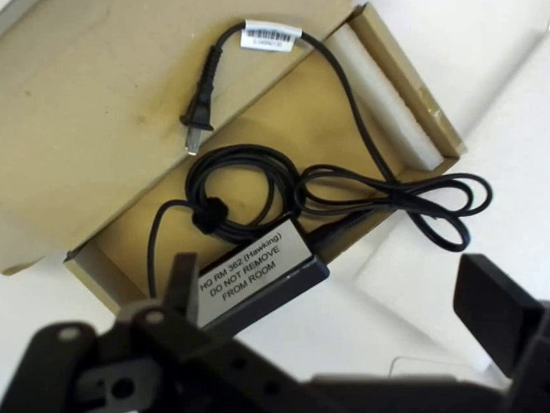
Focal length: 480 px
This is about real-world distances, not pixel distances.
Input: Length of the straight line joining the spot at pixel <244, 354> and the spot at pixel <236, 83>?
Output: 0.209 m
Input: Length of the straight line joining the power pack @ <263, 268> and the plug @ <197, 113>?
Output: 0.100 m
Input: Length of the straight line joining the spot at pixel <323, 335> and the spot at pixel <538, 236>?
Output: 0.177 m
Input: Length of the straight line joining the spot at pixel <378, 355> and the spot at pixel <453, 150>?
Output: 0.174 m
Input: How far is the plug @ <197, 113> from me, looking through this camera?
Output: 0.267 m
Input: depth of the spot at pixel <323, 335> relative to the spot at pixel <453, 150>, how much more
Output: 0.056 m
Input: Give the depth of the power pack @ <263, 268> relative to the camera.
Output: 0.290 m
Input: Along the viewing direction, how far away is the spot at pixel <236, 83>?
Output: 0.276 m
